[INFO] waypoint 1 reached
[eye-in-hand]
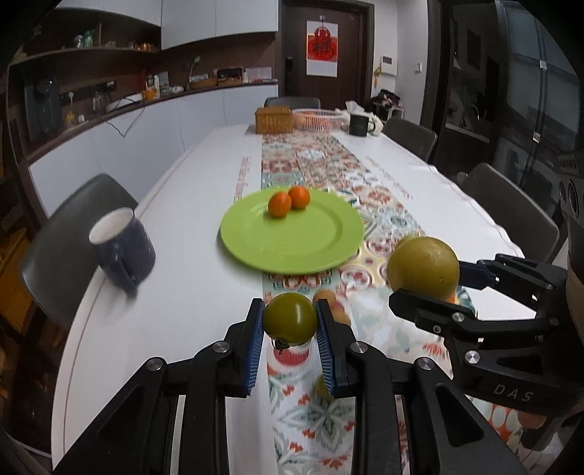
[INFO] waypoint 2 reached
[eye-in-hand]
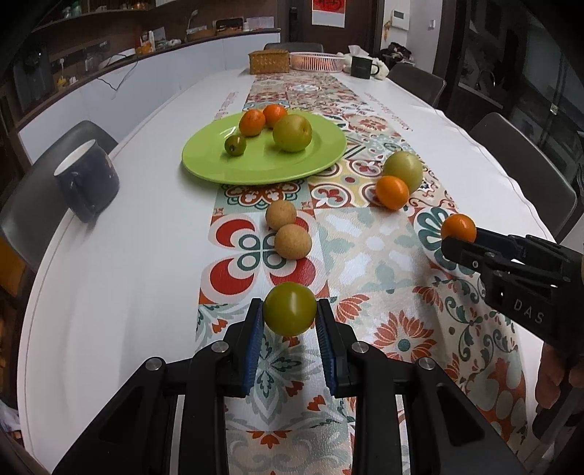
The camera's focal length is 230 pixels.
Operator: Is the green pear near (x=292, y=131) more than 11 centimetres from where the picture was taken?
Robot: yes
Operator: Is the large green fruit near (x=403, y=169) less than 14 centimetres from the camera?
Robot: no
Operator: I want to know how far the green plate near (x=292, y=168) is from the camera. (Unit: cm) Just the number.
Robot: 23.3
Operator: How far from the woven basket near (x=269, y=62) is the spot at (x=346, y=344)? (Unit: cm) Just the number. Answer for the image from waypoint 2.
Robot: 96.0
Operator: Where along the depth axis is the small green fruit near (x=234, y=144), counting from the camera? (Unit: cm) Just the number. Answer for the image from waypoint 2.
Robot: 25.2
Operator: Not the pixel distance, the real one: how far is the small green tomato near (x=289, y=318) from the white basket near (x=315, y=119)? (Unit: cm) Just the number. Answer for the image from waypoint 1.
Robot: 98.7
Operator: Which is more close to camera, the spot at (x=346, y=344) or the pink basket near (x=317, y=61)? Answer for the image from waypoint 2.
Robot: spot at (x=346, y=344)
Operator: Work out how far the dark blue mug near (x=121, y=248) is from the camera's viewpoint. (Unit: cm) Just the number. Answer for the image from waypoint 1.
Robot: 22.8
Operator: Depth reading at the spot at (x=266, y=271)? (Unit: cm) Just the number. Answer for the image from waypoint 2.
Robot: 17.6
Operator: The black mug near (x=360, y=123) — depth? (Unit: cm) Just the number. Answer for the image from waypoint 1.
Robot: 83.7
